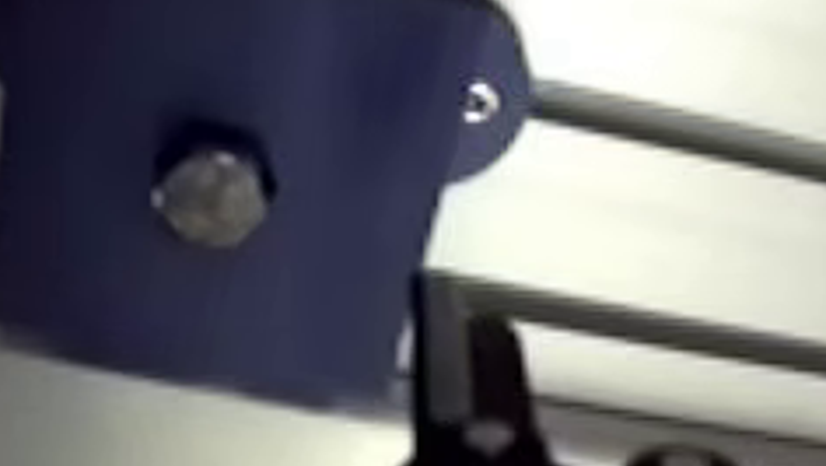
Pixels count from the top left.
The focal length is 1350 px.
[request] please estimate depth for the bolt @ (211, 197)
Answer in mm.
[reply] around 212 millimeters
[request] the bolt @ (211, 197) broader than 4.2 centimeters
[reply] no
